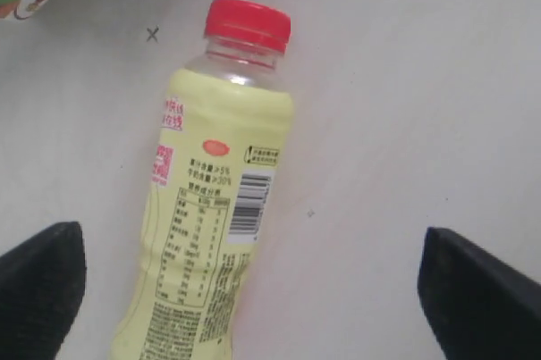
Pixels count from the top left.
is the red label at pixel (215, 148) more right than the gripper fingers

No.

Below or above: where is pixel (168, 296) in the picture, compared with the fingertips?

Below.

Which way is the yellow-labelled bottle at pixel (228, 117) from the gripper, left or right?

Left.

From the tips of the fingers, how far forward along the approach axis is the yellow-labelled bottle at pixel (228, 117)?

7.8cm.

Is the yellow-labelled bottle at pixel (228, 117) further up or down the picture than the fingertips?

Up.

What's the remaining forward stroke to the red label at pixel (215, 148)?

7.5cm.

